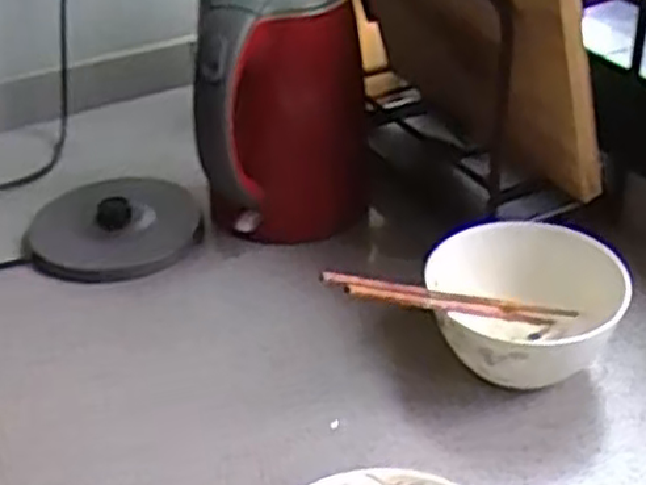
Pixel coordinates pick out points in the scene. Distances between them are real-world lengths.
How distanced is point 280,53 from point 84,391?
35.1cm

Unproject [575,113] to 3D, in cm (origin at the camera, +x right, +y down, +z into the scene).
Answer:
(20.5, -10.5, 74.8)

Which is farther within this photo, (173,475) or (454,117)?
(454,117)

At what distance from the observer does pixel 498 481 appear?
2.089ft

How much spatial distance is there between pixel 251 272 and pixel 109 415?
19.4 cm

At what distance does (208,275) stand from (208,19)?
231mm

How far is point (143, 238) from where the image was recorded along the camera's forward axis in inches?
35.80

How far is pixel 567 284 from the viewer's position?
755mm

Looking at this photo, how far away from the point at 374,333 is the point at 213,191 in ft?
0.685

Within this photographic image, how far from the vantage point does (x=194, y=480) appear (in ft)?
2.142

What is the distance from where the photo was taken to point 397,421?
682mm

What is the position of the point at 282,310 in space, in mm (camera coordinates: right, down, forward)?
(-34, 59, 809)

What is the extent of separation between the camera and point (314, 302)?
0.805 m

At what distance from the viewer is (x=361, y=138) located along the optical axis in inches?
43.23

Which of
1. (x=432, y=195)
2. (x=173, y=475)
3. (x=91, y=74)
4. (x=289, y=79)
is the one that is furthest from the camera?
(x=91, y=74)

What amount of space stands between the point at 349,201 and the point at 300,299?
1.179 ft

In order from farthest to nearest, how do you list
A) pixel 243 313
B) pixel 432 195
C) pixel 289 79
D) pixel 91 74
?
pixel 91 74
pixel 432 195
pixel 289 79
pixel 243 313

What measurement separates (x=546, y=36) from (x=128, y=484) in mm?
452

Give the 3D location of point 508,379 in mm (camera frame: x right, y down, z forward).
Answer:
(137, 101, 679)

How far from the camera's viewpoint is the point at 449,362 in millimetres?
736

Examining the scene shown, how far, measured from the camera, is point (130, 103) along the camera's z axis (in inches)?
47.72

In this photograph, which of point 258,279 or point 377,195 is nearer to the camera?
point 258,279

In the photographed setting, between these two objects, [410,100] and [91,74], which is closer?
[410,100]
